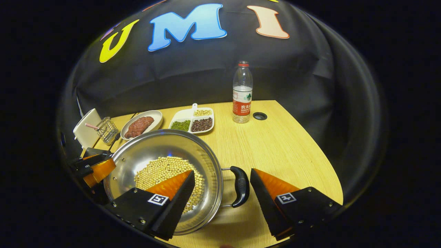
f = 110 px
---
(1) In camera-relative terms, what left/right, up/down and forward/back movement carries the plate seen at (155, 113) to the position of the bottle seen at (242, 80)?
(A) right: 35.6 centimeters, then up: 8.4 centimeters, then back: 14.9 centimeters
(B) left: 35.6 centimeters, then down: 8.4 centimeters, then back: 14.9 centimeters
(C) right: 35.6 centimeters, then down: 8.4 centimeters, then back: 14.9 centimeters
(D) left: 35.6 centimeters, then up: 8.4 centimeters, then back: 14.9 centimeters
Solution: A
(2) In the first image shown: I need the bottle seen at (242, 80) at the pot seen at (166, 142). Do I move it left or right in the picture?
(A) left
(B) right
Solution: A
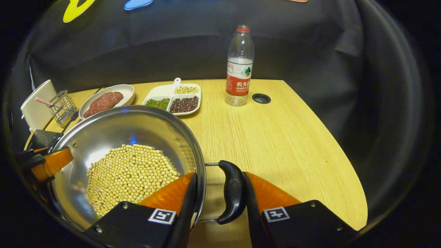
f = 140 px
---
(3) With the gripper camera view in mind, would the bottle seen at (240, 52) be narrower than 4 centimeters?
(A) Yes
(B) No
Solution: B
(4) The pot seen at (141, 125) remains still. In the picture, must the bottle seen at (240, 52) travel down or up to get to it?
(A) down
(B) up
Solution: A
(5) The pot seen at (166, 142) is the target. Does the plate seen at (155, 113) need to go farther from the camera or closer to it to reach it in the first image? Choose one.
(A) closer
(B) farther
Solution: A
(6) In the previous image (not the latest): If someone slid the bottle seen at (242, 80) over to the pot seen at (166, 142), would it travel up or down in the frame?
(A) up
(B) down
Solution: B
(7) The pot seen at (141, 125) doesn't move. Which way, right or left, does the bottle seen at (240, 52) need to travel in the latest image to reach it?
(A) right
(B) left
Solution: B
